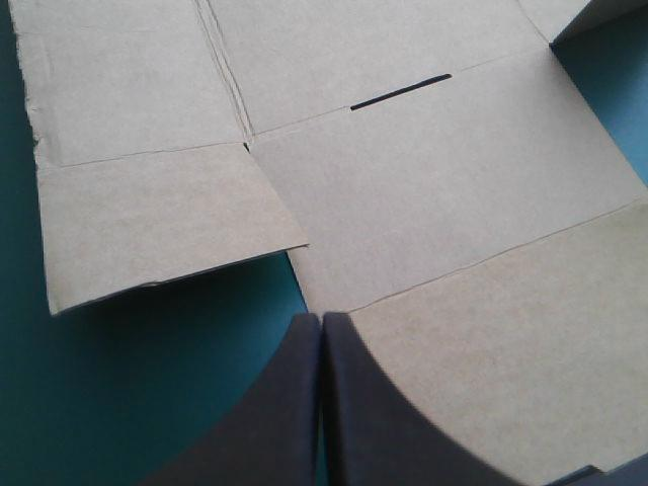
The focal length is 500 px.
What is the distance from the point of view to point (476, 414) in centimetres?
20.4

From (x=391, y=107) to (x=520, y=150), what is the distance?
2.63 inches

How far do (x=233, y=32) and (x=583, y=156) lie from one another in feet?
0.627

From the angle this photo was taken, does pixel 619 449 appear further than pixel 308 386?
Yes

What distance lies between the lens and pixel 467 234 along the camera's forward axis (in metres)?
0.230

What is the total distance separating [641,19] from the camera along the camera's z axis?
284 mm

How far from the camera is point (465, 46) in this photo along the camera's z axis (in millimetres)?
270

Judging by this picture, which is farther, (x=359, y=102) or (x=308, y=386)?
(x=359, y=102)

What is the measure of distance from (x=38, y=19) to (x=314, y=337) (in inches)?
10.85

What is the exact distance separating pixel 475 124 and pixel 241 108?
0.393ft

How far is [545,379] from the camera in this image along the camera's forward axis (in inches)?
8.21

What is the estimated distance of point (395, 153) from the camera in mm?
247

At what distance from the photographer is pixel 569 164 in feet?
0.799

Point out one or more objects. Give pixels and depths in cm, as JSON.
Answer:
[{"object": "box", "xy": [425, 203], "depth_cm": 23.6}]

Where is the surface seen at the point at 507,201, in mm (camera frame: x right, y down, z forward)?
(88, -8, 236)

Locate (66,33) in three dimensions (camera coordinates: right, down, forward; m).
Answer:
(-0.140, -0.102, 0.280)

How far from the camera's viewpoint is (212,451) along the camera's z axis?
2.56 inches
